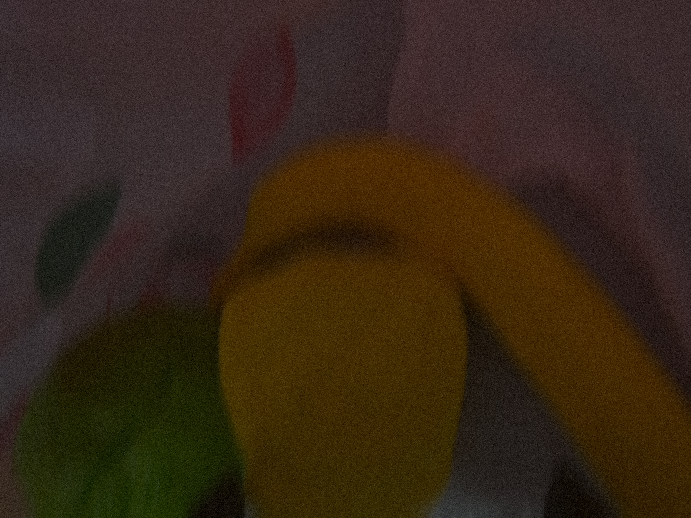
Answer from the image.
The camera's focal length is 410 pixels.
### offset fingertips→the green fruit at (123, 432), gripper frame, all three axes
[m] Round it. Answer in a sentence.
Move the gripper 0.07 m left, 0.00 m up and 0.02 m forward.

